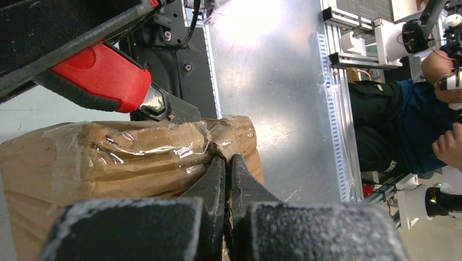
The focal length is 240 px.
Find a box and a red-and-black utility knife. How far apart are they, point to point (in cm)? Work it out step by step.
Box: at (71, 161), depth ≈ 10.6 cm
Red-and-black utility knife: at (98, 78), depth ≈ 10.8 cm
Offset in the image plane ≈ 4.0 cm
Depth offset = 10.8 - 10.6 = 0.2 cm
Straight-line distance = sqrt(offset in the image plane^2 + depth offset^2) = sqrt(4.0^2 + 0.2^2) = 4.0 cm
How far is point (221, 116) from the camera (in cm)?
40.7
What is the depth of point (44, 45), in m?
0.086
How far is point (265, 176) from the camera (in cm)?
45.8
